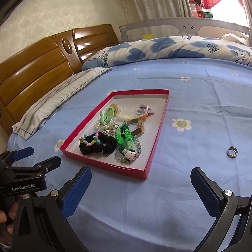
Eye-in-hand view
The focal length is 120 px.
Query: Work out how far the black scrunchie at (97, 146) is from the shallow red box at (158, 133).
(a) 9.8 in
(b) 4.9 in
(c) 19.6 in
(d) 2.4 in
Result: b
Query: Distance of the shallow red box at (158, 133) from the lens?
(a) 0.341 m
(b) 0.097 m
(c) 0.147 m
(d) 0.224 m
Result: d
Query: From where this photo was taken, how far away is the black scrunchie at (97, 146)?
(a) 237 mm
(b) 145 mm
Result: a
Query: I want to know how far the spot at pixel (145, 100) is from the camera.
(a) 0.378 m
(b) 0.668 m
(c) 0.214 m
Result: a
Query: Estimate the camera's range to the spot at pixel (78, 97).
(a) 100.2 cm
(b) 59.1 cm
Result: b
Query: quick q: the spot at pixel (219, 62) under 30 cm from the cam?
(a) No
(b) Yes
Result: a
